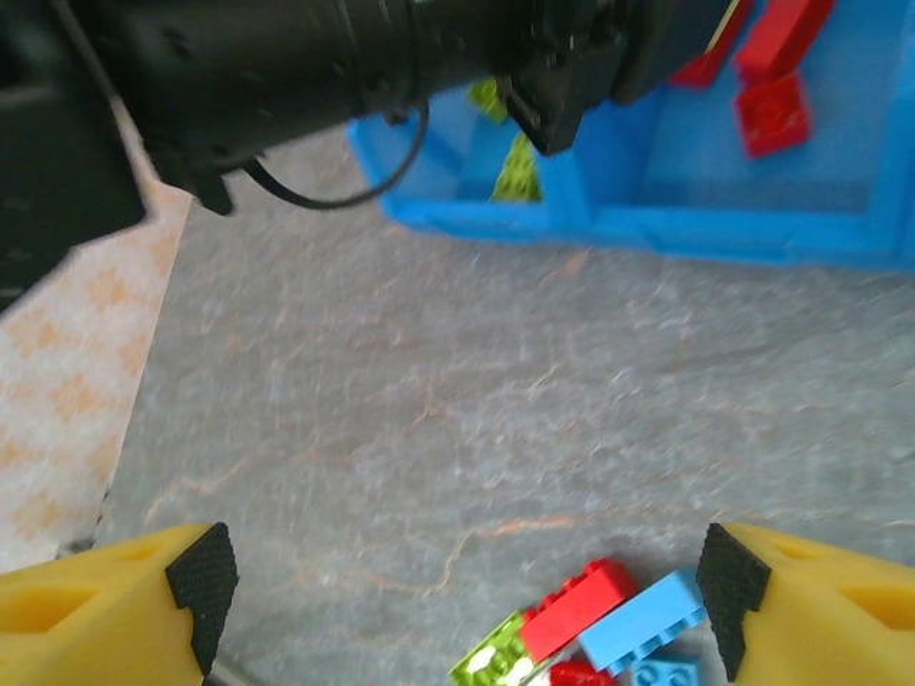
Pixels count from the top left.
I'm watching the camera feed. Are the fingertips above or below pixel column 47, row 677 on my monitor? Above
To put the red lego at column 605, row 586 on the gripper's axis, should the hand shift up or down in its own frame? Down
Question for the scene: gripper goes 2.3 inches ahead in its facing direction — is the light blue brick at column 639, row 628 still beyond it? Yes
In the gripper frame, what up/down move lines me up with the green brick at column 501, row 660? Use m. Down: 0.249 metres
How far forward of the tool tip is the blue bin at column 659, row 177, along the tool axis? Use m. 0.294 metres
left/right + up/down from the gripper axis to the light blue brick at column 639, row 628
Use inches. Right: 3.4 inches / down: 7.0 inches
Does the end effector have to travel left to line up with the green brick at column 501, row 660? No
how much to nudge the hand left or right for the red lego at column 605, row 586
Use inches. Right: 2.9 inches
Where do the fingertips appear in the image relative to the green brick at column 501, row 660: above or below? Above
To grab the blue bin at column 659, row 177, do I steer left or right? Right
